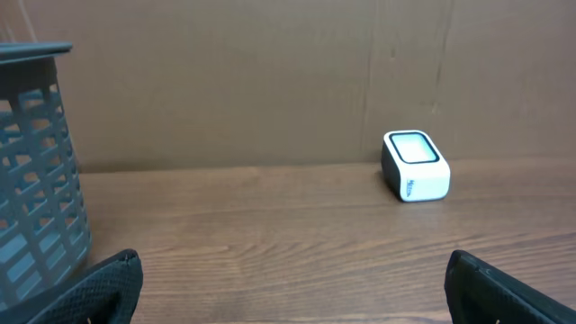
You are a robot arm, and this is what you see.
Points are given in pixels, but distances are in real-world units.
How much distance lies between the point at [535, 23] and the point at [216, 140], point to point? A rough figure will do.
665mm
Say how far the point at [420, 184] is from the point at [148, 17]. A rough figure will do.
572mm
how far is it the point at [521, 17] to the point at [517, 165]
A rough figure will do.
Around 294mm, point to point.
i need the depth for the point at [216, 140]
A rough figure will do.
I'd say 640mm.
I want the one farther from the camera, the point at [517, 165] or the point at [420, 184].
I'd go with the point at [517, 165].
quick q: the point at [148, 17] under 700mm from the cam? Return a boolean.
True
